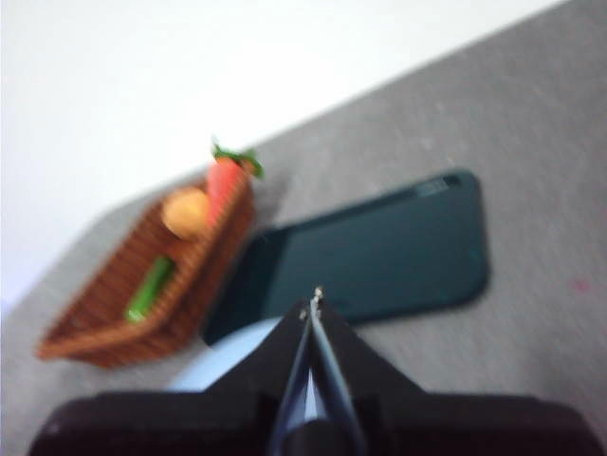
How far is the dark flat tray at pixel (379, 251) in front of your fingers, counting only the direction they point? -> About 229 mm
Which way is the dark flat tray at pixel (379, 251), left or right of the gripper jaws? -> Right
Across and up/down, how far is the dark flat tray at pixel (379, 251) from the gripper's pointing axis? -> 61 mm to the right, then 84 mm down
